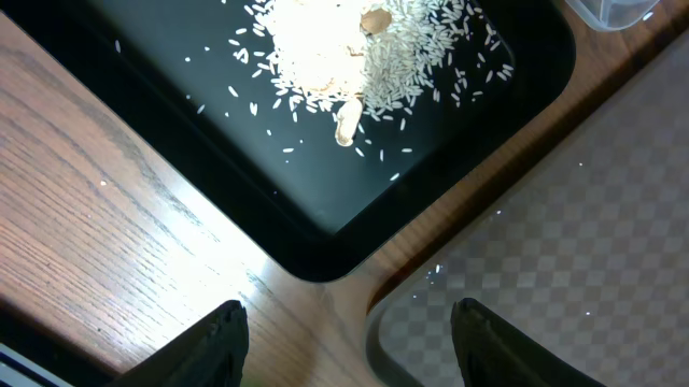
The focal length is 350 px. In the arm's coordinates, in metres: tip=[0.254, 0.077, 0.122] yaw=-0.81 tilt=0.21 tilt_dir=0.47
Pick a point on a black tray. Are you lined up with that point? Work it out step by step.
Black tray: at (319, 208)
Spot straight below the gripper: (333, 195)
Gap right in the image ≈ -0.010 m
Gap up in the image ≈ -0.009 m
Image right, in the arm's axes = (cos(yaw), sin(yaw)) = (cos(-0.81), sin(-0.81)) = (0.689, -0.724)
Image up, in the arm's axes = (-sin(yaw), cos(yaw)) = (0.724, 0.689)
Move = gap right × image right + gap up × image up = -0.010 × (0.689, -0.724) + (-0.009) × (0.724, 0.689) = (-0.013, 0.001) m
Goal = tip + move = (0.254, 0.077) + (-0.013, 0.001) = (0.241, 0.078) m
Length of the move = √((-0.013)² + 0.001²) = 0.013 m
Lined up (within 0.02 m)? 0.013 < 0.02, so yes
